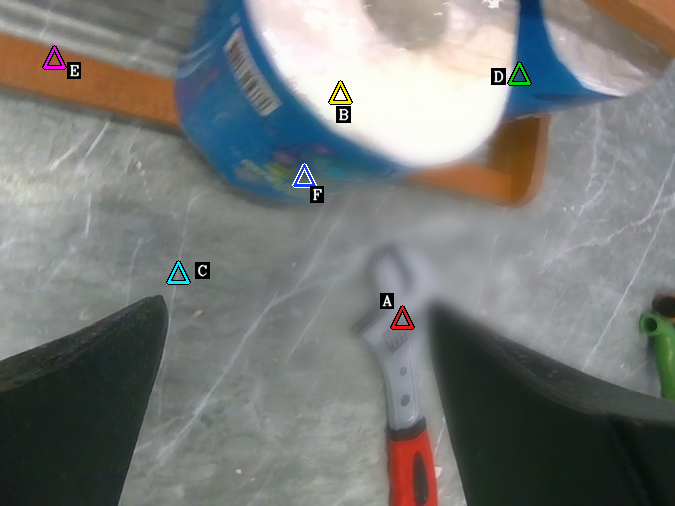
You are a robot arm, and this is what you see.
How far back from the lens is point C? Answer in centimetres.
Approximately 23.9 cm.
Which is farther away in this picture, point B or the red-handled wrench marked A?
The red-handled wrench marked A.
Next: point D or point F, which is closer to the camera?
Point F.
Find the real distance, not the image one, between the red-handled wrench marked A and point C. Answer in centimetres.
Approximately 14.3 cm.
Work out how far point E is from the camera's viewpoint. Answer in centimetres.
Approximately 18.3 cm.
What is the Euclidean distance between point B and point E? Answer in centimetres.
Approximately 13.4 cm.
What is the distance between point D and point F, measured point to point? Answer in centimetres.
Approximately 11.7 cm.
